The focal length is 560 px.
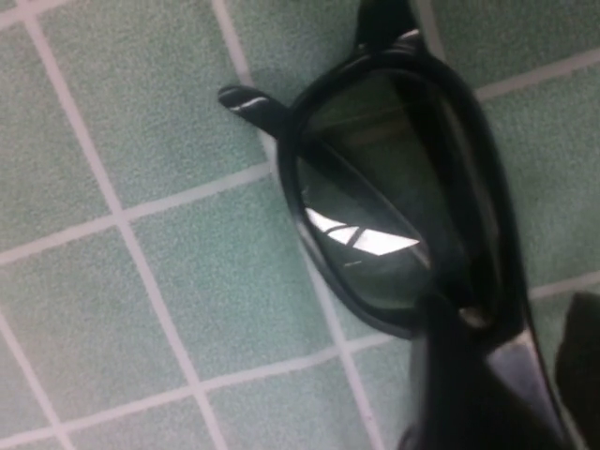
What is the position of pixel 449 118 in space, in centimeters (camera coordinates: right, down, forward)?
(3.3, -2.4, 12.0)

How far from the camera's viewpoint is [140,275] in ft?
0.445

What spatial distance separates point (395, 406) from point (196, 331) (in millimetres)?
53

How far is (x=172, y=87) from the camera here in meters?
0.123

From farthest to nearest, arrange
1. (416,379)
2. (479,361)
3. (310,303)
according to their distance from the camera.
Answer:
(310,303) > (416,379) > (479,361)

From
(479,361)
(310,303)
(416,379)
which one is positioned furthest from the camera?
(310,303)

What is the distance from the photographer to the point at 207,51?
0.394ft

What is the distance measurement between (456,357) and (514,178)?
0.052 metres

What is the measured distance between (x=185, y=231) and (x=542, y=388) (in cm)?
9.1

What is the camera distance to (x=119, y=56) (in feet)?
0.398

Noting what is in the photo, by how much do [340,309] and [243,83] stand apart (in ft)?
0.187

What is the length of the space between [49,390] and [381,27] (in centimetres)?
11.9

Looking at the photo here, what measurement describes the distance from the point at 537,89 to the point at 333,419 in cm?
9.1

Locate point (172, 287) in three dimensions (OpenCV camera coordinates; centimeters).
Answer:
(-2.9, 1.4, 13.6)

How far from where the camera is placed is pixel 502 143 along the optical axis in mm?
123

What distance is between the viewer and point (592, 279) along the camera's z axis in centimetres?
13.0

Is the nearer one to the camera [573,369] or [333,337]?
[573,369]

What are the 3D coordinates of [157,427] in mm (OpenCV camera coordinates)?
(-35, 51, 147)

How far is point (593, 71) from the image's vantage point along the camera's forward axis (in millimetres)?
117

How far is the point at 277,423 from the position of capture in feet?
0.476

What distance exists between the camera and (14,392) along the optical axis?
147 millimetres

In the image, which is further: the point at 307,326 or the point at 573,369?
the point at 307,326

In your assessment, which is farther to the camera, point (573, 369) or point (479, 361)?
point (573, 369)
